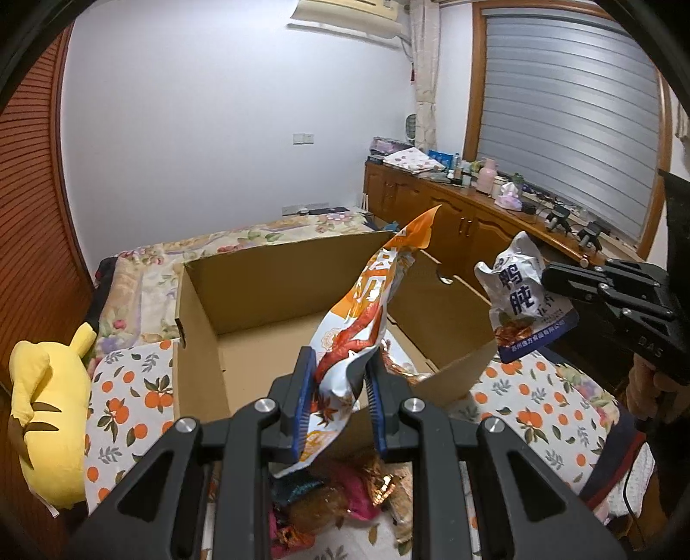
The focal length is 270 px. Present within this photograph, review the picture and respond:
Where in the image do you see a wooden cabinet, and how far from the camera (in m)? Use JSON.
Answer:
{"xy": [466, 215], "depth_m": 1.427}

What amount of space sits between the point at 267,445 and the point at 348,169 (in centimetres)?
237.0

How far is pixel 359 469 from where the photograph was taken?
0.20m

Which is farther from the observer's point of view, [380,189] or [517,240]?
[380,189]

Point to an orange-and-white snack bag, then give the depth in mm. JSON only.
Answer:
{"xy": [367, 310], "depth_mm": 110}

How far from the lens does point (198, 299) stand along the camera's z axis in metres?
0.31

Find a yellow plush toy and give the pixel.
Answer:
[47, 413]

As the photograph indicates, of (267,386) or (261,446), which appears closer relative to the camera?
(261,446)

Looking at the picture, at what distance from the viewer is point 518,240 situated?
0.565ft

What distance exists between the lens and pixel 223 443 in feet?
0.21

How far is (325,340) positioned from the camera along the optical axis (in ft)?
0.37

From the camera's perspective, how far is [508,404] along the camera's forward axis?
28.3 cm

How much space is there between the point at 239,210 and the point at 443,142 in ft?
5.71

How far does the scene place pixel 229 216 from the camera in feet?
6.26

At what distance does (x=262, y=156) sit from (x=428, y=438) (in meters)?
2.10

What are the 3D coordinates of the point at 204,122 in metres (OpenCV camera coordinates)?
(-0.974, -1.150, 1.414)

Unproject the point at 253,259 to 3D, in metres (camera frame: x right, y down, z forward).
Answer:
(-0.114, -0.034, 0.324)

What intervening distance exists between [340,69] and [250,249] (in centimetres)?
213.1

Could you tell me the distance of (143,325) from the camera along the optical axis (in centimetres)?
67.2

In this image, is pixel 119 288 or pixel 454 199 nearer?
pixel 119 288

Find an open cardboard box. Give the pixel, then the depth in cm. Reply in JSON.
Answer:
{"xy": [276, 275], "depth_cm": 35.0}
